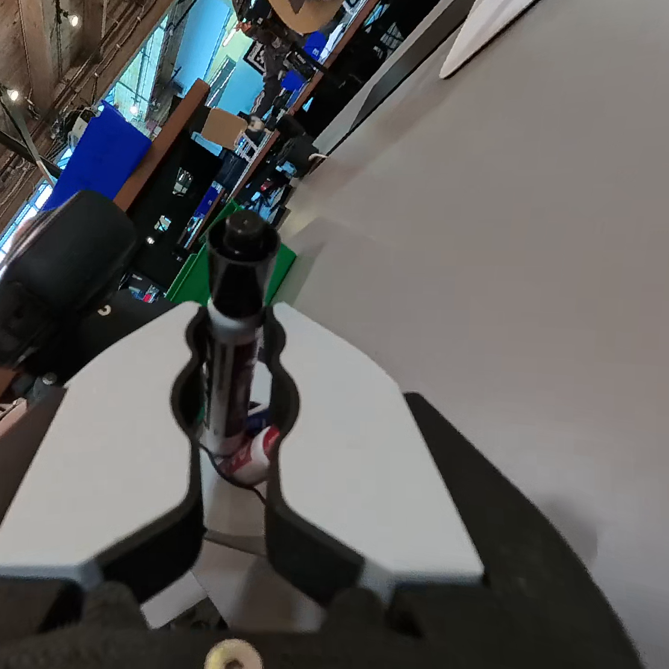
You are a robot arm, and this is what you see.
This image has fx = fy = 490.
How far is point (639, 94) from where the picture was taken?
9.2 inches

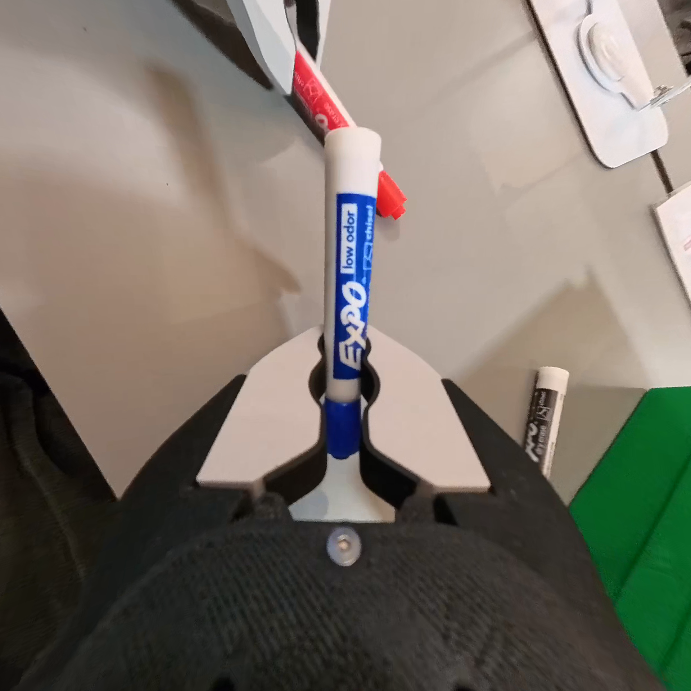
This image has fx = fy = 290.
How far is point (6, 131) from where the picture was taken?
5.1 inches

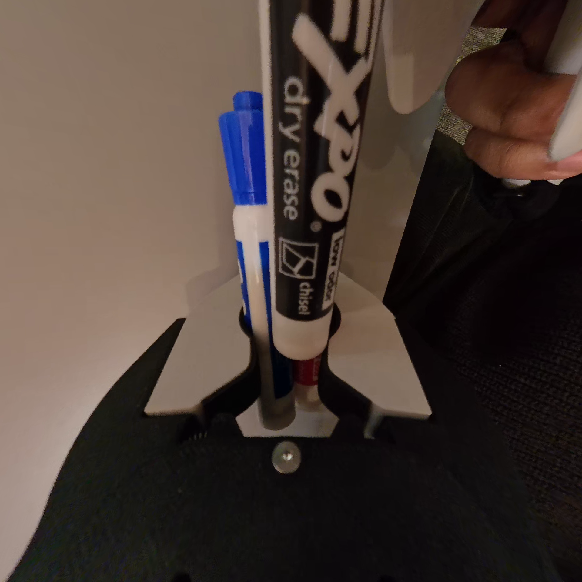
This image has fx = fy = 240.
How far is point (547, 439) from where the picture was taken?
6.4 inches

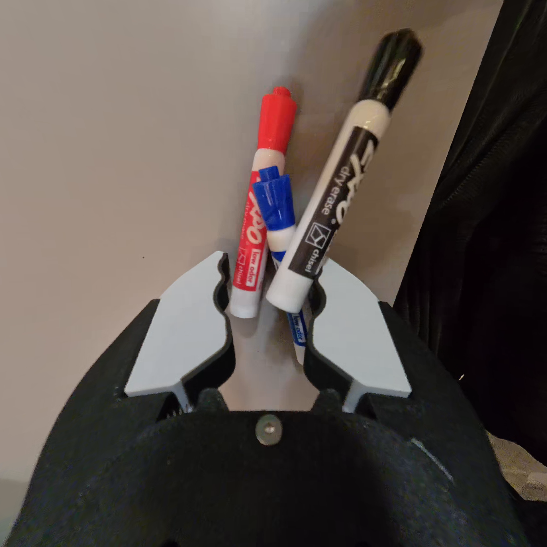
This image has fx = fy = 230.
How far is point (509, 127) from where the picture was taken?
7.4 inches

